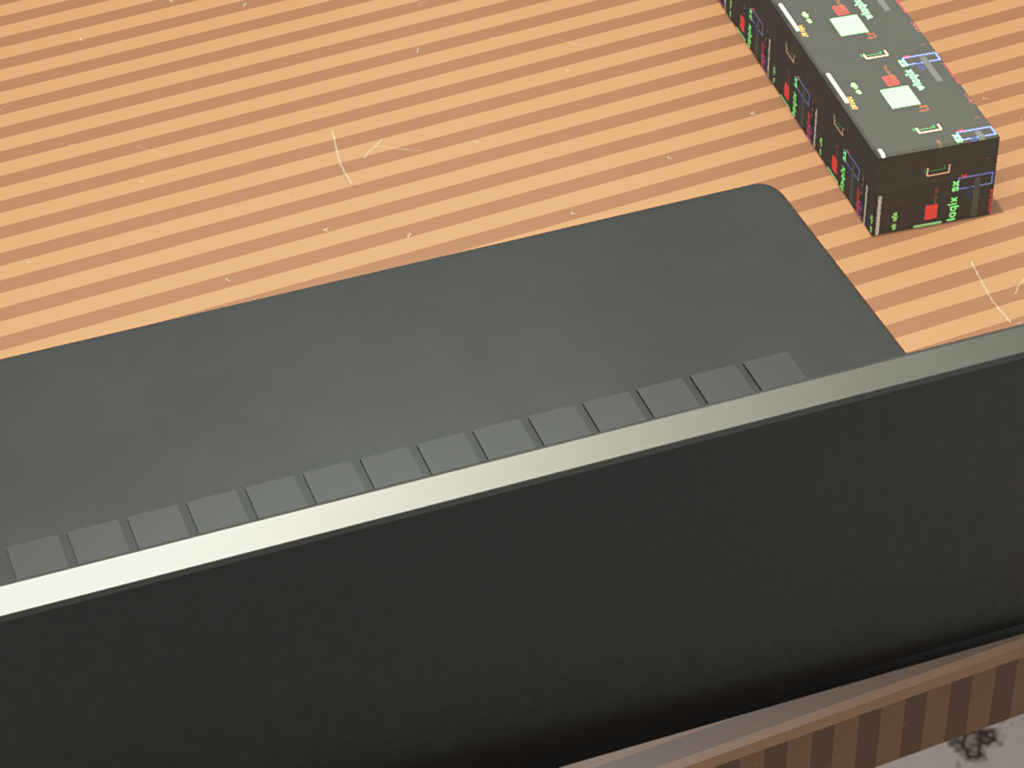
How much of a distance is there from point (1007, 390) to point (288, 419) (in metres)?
0.317

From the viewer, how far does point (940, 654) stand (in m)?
0.789

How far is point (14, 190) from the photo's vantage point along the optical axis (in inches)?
38.79

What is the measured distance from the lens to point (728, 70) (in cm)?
104.0

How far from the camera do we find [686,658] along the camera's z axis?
71.0cm

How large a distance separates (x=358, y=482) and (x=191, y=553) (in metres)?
0.296

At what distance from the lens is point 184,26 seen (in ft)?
3.515

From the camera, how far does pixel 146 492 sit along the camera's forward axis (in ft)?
2.746

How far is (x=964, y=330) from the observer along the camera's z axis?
91.2 centimetres

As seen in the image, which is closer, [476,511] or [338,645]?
[476,511]

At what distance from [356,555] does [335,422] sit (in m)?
0.301

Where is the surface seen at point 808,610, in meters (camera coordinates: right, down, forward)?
(0.079, 0.060, 0.708)

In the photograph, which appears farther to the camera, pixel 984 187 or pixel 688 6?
pixel 688 6

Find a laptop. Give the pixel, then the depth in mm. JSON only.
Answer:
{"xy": [512, 552], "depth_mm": 593}

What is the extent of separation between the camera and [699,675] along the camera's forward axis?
0.728 metres

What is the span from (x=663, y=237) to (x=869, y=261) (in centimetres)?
7.4

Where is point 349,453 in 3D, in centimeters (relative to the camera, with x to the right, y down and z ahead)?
(-5.2, 2.2, 85.0)

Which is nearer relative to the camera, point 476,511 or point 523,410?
point 476,511
